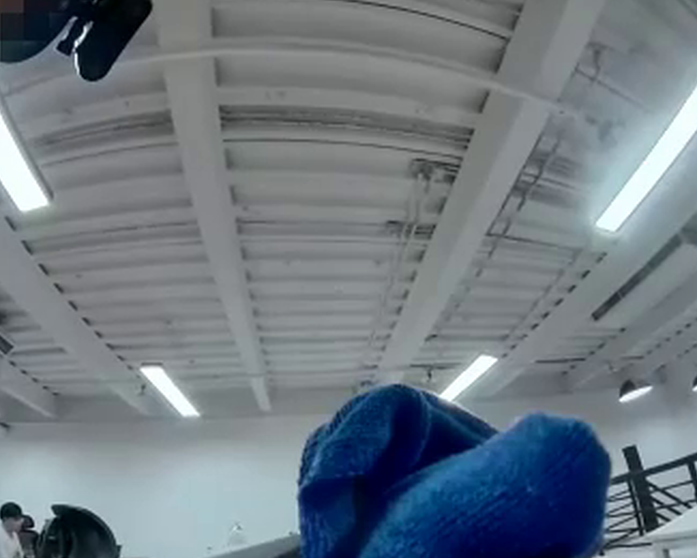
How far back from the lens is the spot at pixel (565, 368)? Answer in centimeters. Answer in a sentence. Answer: Seen from the camera, the spot at pixel (565, 368) lies at a depth of 405.1 centimeters.
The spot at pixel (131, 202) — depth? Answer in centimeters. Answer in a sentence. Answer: The estimated depth of the spot at pixel (131, 202) from the camera is 197.7 centimeters.
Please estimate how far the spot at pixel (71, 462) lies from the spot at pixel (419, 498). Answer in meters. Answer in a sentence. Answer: The Euclidean distance from the spot at pixel (71, 462) to the spot at pixel (419, 498) measures 4.989 meters.
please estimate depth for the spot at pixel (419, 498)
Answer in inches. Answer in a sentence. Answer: The distance between the lens and the spot at pixel (419, 498) is 2.4 inches.
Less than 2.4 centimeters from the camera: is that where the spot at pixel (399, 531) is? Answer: no
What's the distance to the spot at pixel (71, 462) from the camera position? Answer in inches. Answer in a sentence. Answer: The distance from the camera to the spot at pixel (71, 462) is 115.6 inches.
